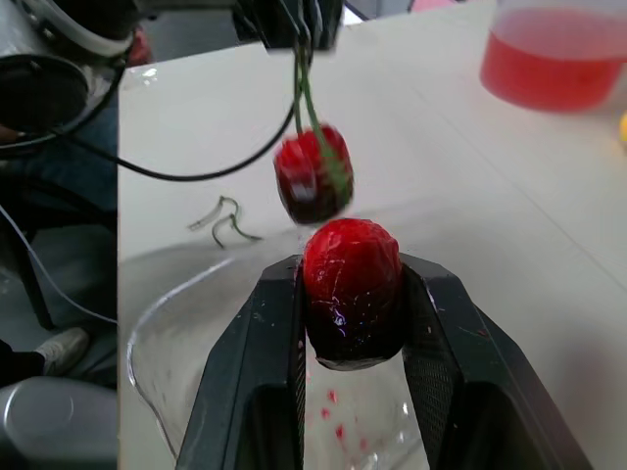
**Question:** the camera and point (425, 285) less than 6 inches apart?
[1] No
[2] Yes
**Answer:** [2]

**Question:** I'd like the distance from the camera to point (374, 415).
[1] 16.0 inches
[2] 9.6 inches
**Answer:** [2]

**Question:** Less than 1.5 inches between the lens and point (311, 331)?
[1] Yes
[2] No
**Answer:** [2]

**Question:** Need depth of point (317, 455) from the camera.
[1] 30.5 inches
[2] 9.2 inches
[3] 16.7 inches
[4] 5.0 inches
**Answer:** [2]

